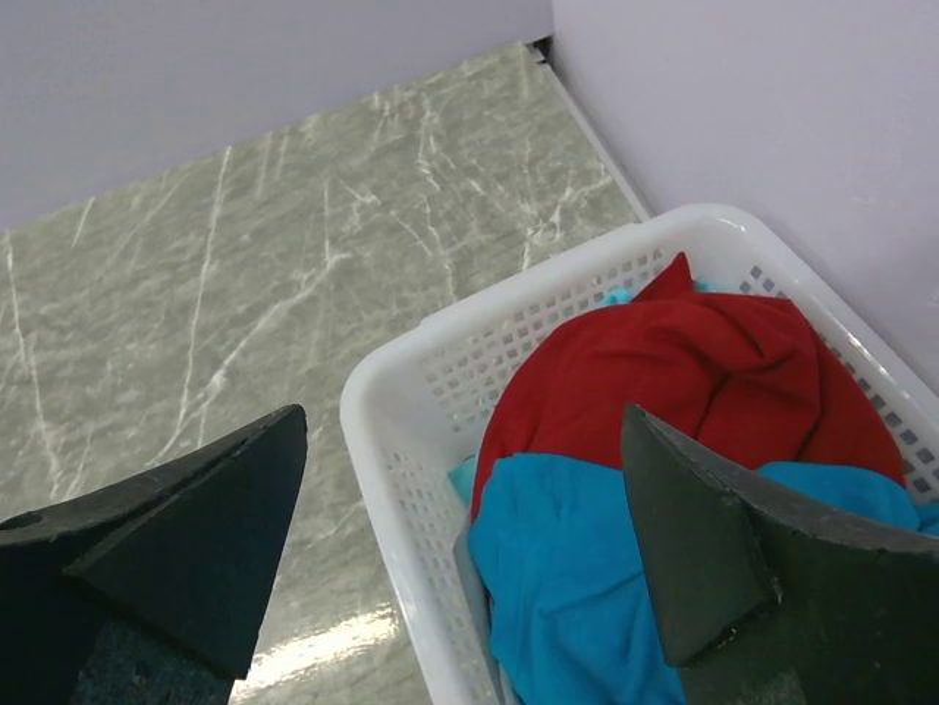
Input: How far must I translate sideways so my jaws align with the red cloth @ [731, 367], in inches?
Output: right: 5in
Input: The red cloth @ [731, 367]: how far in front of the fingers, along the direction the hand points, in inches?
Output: approximately 4in
